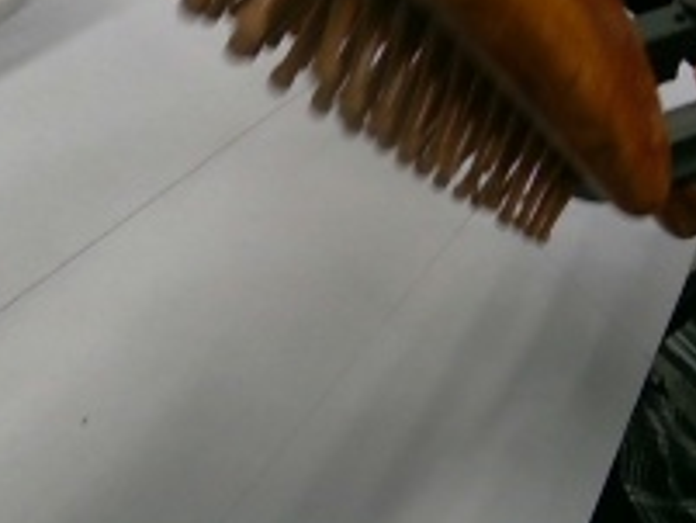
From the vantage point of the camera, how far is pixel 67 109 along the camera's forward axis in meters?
0.266

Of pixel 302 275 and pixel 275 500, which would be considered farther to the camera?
pixel 302 275

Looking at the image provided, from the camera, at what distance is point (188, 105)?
294 millimetres

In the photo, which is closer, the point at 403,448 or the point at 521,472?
the point at 403,448

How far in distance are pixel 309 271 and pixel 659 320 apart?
0.191 metres

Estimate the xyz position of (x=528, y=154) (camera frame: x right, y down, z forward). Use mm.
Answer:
(31, -19, 131)

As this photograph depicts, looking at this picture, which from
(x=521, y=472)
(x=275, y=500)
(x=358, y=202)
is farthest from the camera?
(x=358, y=202)

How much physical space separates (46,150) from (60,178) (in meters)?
0.012

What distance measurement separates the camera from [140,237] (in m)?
0.257

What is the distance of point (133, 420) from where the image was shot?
0.227 metres

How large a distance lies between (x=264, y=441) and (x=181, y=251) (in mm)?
71

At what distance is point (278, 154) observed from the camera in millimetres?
305

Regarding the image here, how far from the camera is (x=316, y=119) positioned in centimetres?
32.4

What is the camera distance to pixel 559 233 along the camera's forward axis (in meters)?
0.369

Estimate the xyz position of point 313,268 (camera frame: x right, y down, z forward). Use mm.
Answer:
(-14, 2, 287)

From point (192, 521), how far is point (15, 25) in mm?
189

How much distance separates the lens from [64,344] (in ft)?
0.746

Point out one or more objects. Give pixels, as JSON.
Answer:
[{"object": "bristles", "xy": [358, 39]}]
